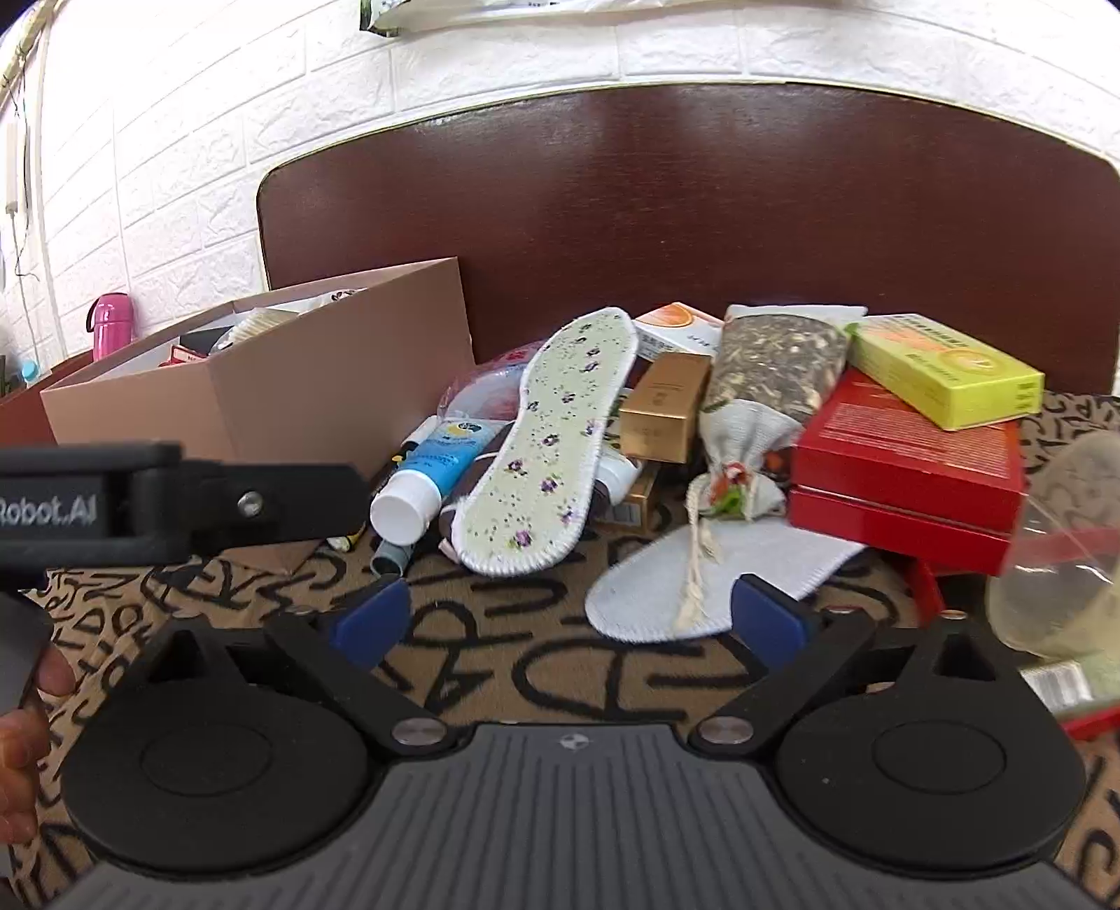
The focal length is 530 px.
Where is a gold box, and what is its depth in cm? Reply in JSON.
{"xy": [661, 406], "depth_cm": 23.5}
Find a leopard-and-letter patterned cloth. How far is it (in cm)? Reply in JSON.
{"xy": [546, 672], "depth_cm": 18.0}
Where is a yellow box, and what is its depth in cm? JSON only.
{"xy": [945, 367], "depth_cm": 19.3}
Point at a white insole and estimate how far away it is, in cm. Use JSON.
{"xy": [707, 574], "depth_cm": 20.5}
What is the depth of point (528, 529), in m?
0.204
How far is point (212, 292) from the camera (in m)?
0.496
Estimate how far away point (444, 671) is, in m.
0.182
